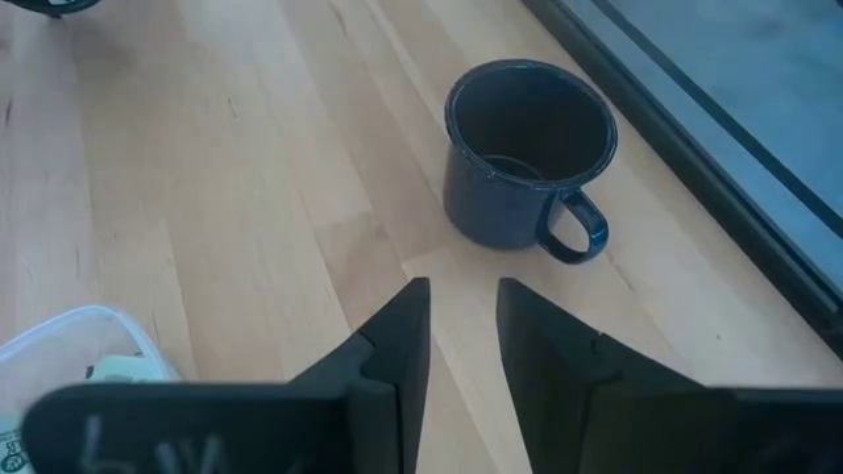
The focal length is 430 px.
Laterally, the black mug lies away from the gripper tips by 69 millimetres to the right.
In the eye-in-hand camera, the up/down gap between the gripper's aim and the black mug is 4 millimetres up.
